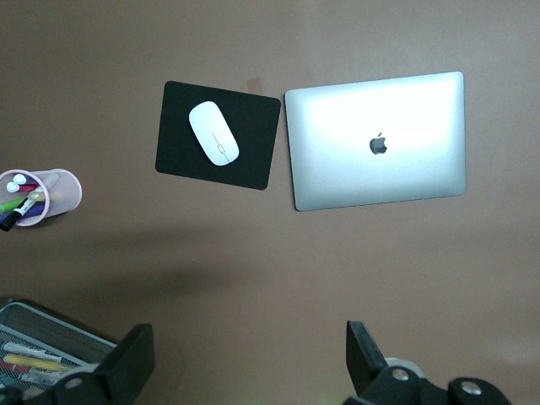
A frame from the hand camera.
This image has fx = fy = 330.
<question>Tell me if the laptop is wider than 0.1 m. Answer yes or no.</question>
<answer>Yes.</answer>
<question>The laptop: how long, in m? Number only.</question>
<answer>0.303</answer>
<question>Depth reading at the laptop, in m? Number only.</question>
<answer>0.568</answer>
